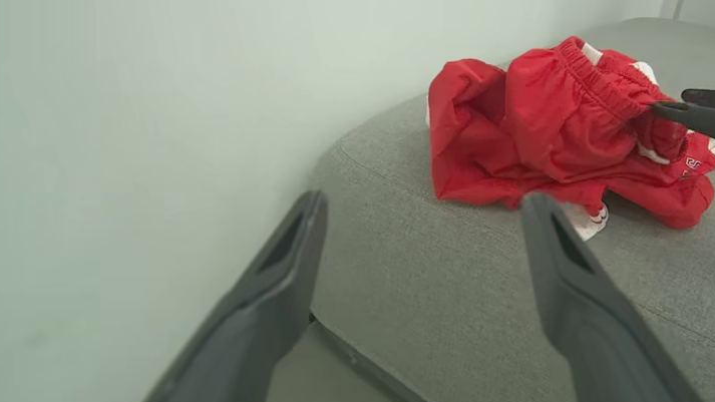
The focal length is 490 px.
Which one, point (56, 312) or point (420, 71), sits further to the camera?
point (420, 71)

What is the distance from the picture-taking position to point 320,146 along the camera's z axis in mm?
620

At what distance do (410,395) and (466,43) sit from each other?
0.530m

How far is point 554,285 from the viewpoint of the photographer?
100mm

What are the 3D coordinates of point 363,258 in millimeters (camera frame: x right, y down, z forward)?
(7, 57, 496)

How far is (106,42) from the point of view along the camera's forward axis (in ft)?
1.307

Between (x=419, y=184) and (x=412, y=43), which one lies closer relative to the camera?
(x=419, y=184)

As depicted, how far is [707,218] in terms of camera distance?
15.01 inches

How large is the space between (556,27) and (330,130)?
2.155 ft

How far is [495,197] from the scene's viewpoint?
0.405 metres

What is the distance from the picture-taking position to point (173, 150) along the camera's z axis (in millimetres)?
478

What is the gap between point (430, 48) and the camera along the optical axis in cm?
70.0

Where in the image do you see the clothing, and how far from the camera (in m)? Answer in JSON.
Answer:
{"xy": [563, 127], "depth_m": 0.337}

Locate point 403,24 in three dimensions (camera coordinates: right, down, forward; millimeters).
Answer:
(62, -233, 638)

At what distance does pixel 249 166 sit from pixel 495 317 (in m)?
0.306

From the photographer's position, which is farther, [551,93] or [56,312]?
[56,312]

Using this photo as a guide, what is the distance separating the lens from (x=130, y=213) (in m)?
0.474

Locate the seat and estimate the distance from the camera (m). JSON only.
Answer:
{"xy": [682, 290], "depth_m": 0.339}

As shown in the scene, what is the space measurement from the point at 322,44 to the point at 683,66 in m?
0.583
